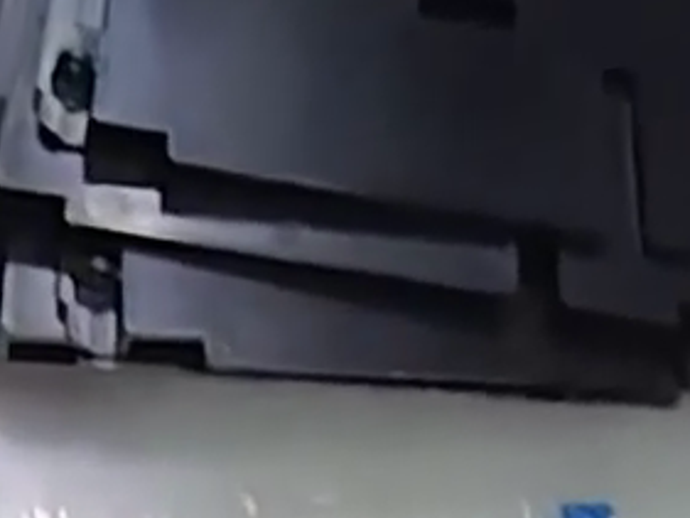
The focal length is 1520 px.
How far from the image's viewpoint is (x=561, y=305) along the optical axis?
0.326m

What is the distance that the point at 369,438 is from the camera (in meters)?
0.359

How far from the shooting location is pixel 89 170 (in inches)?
12.75

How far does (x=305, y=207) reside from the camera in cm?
32.4

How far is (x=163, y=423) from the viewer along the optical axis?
0.356 metres

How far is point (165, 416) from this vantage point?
35.6cm

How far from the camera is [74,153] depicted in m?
0.320

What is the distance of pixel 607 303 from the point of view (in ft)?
1.074

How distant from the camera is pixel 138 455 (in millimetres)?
354

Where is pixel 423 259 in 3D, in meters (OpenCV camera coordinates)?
(0.017, 0.000, 0.333)
